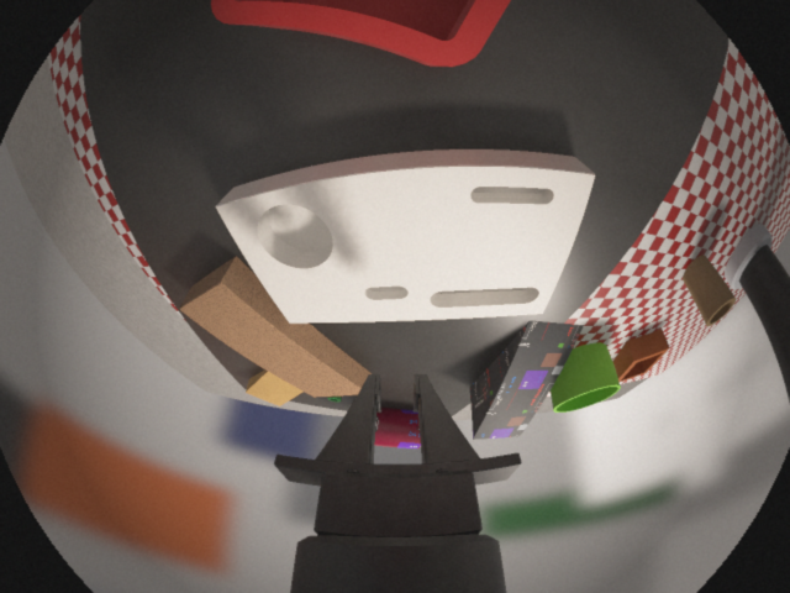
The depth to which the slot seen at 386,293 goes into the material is 0.7 cm.
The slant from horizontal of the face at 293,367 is 0°.
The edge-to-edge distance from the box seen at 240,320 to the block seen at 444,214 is 0.9 cm.
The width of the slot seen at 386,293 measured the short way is 1.2 cm.
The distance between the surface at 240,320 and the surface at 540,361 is 26.9 cm.
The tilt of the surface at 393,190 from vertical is 90°.
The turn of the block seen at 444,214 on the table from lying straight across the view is 7°.
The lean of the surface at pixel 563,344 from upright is 66°.
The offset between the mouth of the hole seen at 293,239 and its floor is 1.5 cm.
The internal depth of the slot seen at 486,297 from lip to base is 1.1 cm.
